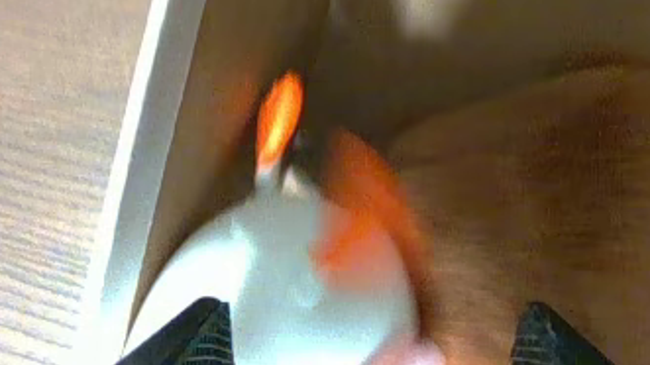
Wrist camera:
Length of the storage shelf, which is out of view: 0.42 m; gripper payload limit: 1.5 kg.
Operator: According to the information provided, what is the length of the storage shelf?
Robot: The storage shelf is stated to be 0.42 m long.
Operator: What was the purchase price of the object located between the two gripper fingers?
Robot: The purchase price of that object cannot be determined from the photo.
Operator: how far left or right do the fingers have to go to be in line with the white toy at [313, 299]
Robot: 0.9 centimeters left.
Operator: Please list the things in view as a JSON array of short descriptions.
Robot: ["soft-looking white object with orange parts", "brown surface or material", "pale straight edge", "light wood-like surface", "two black ridged gripper fingers"]
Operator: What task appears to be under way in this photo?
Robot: The gripper appears to be picking up or putting down a white and orange object.
